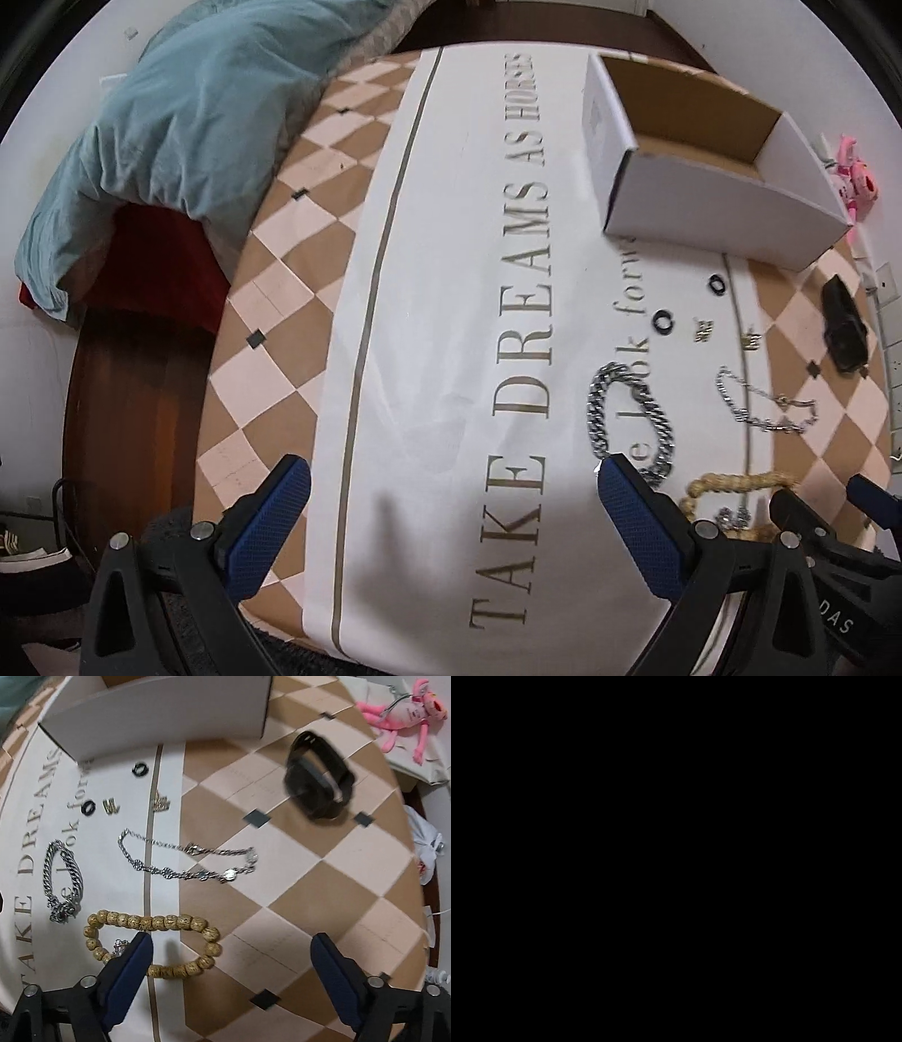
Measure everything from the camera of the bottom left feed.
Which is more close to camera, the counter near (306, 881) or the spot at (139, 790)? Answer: the counter near (306, 881)
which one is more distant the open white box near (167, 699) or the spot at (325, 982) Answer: the open white box near (167, 699)
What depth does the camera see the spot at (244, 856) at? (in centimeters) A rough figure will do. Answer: 15 centimeters
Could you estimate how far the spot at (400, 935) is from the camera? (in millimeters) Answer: 117 millimeters
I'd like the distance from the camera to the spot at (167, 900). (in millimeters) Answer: 141 millimeters
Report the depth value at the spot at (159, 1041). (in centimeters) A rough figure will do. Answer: 12 centimeters
